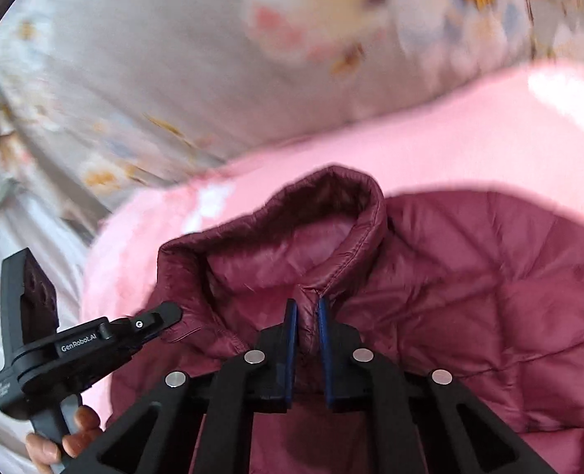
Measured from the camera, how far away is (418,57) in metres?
0.214

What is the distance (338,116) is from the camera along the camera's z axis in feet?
1.044

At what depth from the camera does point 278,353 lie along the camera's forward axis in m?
0.082

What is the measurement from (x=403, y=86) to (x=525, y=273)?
264mm

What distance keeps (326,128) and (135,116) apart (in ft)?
1.023

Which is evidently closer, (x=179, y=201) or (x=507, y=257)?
(x=507, y=257)

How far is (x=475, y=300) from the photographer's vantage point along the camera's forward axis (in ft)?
0.334

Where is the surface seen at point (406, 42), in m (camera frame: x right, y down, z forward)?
(0.121, -0.215, 0.199)

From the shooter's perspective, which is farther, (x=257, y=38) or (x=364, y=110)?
(x=364, y=110)

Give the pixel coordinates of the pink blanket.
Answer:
(451,132)

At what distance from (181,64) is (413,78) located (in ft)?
0.938

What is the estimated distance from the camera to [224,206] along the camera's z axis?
14.69 inches

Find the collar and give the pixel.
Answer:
(348, 189)

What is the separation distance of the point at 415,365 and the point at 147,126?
46.5 cm

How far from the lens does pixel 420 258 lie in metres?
0.143

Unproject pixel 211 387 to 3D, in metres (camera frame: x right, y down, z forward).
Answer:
(-0.024, 0.043, 0.062)

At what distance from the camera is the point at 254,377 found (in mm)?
71

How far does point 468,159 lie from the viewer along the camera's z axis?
17.8 cm

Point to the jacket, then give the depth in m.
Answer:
(492, 305), 0.092 m

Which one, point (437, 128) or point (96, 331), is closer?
point (96, 331)
